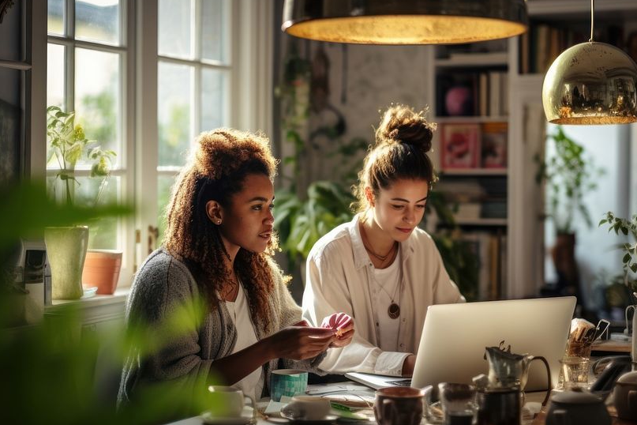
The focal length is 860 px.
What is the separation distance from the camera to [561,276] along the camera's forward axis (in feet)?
15.8

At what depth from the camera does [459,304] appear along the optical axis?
1.95 m

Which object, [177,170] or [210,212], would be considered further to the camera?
[177,170]

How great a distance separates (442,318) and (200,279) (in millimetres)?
665

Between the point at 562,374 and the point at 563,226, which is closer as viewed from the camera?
the point at 562,374

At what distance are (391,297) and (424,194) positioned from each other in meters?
0.36

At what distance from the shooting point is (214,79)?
428cm

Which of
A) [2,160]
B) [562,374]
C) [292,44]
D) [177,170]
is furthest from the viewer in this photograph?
[292,44]

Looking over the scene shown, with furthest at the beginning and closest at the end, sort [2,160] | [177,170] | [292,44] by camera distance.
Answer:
1. [292,44]
2. [177,170]
3. [2,160]

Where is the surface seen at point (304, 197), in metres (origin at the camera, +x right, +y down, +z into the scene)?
(-0.08, -0.09, 5.00)

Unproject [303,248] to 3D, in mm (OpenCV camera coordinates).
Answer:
(-72, 172, 4131)

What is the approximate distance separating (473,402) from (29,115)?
1824 millimetres

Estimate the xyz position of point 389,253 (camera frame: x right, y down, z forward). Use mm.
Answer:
(239, 136, 2887)

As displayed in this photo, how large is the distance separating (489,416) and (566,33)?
3.43 meters

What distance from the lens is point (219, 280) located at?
2.31 m

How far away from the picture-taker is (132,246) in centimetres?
366

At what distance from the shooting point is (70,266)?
304cm

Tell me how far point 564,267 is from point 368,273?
7.84 feet

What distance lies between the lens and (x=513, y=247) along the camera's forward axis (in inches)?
179

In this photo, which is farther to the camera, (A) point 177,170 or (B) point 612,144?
(B) point 612,144

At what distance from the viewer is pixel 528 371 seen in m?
2.12

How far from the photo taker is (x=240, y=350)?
7.25 feet

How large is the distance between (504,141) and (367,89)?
0.87 meters
